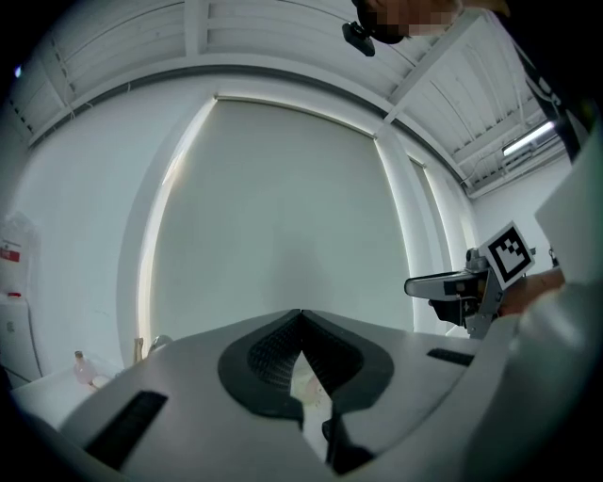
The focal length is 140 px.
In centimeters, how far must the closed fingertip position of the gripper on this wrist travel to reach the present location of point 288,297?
54.4

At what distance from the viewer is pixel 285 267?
0.642 metres

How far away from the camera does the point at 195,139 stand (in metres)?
0.652

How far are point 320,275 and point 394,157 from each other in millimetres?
1294

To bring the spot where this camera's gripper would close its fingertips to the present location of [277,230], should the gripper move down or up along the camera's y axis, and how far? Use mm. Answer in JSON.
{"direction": "up", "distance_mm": 104}

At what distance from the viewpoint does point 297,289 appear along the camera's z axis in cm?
63.1

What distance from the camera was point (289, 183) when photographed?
2.522ft

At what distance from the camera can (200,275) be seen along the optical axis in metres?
0.517

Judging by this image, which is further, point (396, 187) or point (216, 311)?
point (396, 187)

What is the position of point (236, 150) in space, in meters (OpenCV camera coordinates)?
(-0.389, -0.539, 0.718)

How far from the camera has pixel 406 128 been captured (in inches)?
52.97

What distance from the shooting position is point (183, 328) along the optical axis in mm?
432

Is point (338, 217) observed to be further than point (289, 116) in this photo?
No

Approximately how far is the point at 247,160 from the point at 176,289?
745mm

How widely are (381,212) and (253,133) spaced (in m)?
1.052

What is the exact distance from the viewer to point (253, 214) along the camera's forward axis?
659 millimetres

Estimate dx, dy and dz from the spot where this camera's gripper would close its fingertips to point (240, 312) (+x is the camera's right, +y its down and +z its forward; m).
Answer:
(-0.261, 0.246, 0.421)

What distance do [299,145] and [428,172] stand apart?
207.8 centimetres

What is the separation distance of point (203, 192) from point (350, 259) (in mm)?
846

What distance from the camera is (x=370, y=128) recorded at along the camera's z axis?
1.193m

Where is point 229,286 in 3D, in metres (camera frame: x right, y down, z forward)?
(-0.302, 0.194, 0.545)

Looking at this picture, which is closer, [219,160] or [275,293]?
[275,293]

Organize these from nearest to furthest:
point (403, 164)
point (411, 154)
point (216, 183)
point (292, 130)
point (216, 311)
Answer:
point (216, 311)
point (216, 183)
point (292, 130)
point (403, 164)
point (411, 154)

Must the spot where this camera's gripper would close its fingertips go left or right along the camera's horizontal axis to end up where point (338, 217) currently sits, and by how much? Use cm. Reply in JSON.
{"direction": "right", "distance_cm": 21.0}

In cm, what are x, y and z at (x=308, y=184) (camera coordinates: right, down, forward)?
(4.1, -32.9, 80.7)

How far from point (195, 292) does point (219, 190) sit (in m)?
0.488

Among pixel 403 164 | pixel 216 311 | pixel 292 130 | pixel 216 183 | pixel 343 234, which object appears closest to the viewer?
pixel 216 311
